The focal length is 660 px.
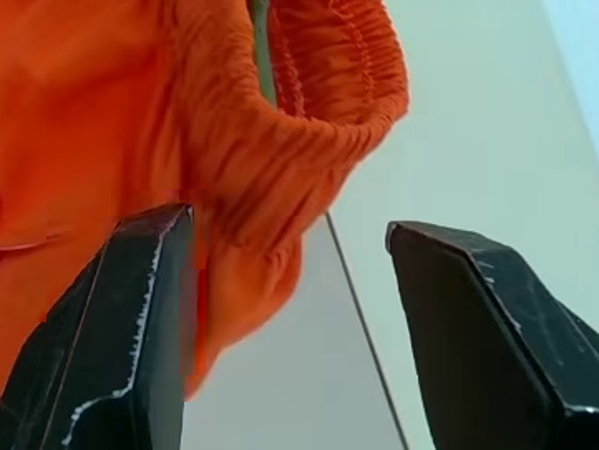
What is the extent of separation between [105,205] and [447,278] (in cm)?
7.5

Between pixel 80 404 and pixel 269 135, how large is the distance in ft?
0.182

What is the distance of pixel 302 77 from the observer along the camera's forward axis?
132 millimetres

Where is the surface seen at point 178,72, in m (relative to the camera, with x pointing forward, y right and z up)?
(0.119, -0.022, 0.028)

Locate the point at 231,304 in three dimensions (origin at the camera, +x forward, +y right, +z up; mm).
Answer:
(119, -12, -14)

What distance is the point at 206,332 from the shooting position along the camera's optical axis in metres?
0.119

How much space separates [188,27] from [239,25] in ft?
0.038

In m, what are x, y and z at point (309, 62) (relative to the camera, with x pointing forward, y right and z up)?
(0.132, 0.002, 0.033)

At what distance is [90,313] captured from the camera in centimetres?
6.8

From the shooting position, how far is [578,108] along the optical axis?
0.642 m

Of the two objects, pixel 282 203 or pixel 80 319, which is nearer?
pixel 80 319

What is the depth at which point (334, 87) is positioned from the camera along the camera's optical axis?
13.0cm

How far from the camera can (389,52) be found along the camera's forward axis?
127mm

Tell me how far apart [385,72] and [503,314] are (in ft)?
0.218

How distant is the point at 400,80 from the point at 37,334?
8.4cm

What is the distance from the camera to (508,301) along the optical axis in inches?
2.90

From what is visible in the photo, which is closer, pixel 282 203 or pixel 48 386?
pixel 48 386

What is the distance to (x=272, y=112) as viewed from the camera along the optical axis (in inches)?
4.06

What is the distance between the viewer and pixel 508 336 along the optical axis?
0.071 metres
